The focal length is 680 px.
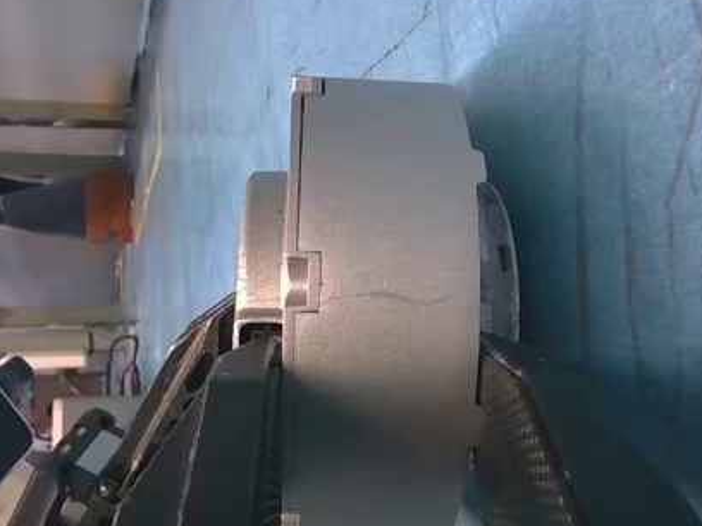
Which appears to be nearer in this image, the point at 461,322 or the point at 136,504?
the point at 136,504

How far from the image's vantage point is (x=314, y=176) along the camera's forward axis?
96mm

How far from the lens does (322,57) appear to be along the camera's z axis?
237mm

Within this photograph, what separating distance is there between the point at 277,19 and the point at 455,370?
0.774 ft

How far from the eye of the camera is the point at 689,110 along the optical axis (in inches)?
3.74

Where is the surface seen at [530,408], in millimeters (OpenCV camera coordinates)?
(19, 16, 74)

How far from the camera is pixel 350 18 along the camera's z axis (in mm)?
211

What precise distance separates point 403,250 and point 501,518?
0.116 feet

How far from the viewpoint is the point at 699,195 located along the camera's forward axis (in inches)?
3.69

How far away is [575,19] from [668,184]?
3.5 centimetres

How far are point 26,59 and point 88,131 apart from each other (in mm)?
149

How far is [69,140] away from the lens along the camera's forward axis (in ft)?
3.36

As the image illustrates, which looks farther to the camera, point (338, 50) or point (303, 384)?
point (338, 50)

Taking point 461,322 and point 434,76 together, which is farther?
point 434,76

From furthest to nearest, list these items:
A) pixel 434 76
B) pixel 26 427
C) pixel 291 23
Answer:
pixel 291 23, pixel 26 427, pixel 434 76

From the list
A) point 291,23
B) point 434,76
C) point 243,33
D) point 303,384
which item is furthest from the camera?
point 243,33

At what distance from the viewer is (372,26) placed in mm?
195

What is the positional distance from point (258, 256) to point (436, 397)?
1.37 inches

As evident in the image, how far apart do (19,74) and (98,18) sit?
15.3 centimetres

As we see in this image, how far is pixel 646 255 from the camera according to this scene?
102 mm

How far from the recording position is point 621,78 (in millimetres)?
106

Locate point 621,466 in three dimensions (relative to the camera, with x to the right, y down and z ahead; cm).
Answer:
(2.7, 2.0, 6.9)

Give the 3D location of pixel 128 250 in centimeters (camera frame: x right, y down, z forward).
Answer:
(-36.1, -2.1, 108.1)
